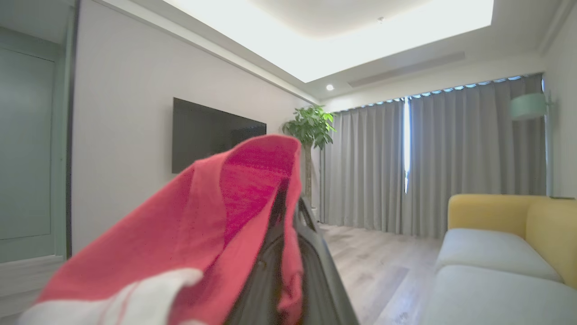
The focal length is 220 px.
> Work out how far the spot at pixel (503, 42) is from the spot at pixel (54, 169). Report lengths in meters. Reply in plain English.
The actual distance between the spot at pixel (503, 42) and the spot at pixel (54, 169) is close to 5.00 m.
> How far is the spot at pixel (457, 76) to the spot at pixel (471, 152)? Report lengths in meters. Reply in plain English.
As the crow flies, the spot at pixel (457, 76) to the spot at pixel (471, 152) is 1.01 m.
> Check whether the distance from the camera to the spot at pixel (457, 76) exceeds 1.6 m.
Yes.
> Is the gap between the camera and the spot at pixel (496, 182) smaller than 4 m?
Yes.
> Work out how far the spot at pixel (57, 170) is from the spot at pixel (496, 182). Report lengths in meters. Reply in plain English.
The 3D distance between the spot at pixel (57, 170) and the spot at pixel (496, 182) comes to 4.87 m.
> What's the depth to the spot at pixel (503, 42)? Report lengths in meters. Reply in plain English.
From the lens, the spot at pixel (503, 42) is about 2.28 m away.
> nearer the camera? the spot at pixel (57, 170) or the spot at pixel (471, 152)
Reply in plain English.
Between the spot at pixel (471, 152) and the spot at pixel (57, 170), the nearer to the camera turns out to be the spot at pixel (57, 170).
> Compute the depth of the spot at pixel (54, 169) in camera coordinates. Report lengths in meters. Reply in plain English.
The estimated depth of the spot at pixel (54, 169) from the camera is 2.24 m.
